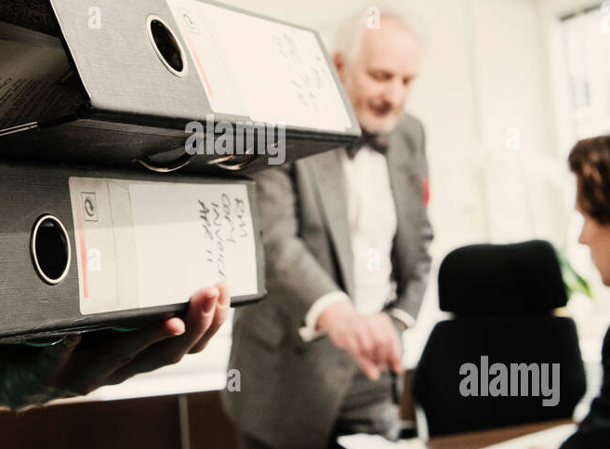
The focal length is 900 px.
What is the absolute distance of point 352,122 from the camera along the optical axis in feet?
1.36

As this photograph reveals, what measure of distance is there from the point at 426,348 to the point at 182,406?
4.23ft

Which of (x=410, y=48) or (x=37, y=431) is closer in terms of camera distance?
(x=410, y=48)

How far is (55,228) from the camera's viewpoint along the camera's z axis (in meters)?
0.34

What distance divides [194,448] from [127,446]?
0.25m

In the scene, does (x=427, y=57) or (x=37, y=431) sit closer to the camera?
(x=37, y=431)

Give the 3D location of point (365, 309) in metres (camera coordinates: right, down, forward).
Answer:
(0.14, 0.19, 2.05)

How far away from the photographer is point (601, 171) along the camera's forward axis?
1.47m

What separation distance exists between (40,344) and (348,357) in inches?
58.4

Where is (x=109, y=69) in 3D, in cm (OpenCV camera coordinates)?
(-6, -5, 26)

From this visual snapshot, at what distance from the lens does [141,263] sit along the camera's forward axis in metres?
0.37

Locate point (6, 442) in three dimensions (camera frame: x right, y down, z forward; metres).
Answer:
(-1.03, 0.75, 3.05)

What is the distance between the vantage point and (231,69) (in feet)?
1.08

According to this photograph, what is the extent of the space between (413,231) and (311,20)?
206 centimetres

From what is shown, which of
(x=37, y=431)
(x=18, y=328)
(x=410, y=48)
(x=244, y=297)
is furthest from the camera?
(x=37, y=431)

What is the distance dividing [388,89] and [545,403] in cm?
87

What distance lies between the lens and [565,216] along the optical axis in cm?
395

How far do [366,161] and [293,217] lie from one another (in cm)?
27

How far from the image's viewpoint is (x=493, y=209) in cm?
388

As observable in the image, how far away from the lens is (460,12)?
396 centimetres

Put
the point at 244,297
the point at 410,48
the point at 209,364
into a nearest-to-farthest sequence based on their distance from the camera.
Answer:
1. the point at 244,297
2. the point at 410,48
3. the point at 209,364

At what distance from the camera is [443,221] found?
3891mm

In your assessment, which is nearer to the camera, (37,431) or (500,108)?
(37,431)
